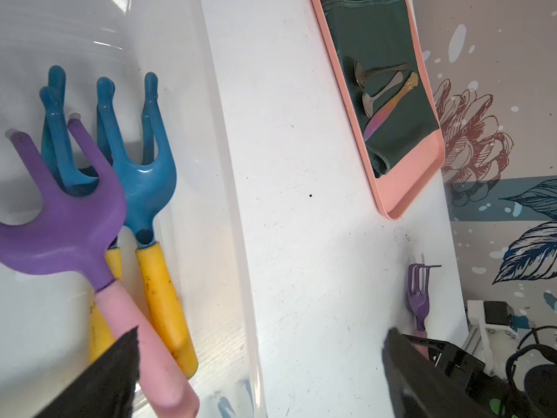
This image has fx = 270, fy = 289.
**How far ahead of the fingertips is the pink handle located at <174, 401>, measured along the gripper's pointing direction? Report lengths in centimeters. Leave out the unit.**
2.9

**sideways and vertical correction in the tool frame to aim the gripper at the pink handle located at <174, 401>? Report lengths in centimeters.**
left 5.3, down 9.4

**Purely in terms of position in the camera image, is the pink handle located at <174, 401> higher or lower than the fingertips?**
lower

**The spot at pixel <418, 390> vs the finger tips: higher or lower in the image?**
lower

